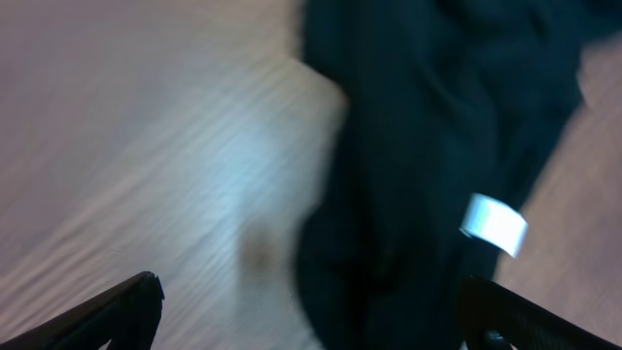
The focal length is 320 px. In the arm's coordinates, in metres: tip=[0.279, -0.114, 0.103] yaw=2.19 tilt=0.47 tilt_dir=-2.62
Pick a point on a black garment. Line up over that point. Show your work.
Black garment: pixel (452, 69)
Going straight down, the gripper lands at: (300, 233)
Offset right in the image ≈ 0.105 m
Offset up in the image ≈ 0.113 m
Image right, in the arm's axes = (cos(yaw), sin(yaw)) = (cos(2.19), sin(2.19)) = (-0.580, 0.814)
Image up, in the arm's axes = (-sin(yaw), cos(yaw)) = (-0.814, -0.580)
Move = offset right × image right + offset up × image up = 0.105 × (-0.580, 0.814) + 0.113 × (-0.814, -0.580) = (-0.153, 0.020) m
Goal = tip + move = (0.279, -0.114) + (-0.153, 0.020) = (0.126, -0.094) m
Length of the move = √((-0.153)² + 0.020²) = 0.154 m
Already lined up (within 0.02 m)? 0.154 ≥ 0.02, so no
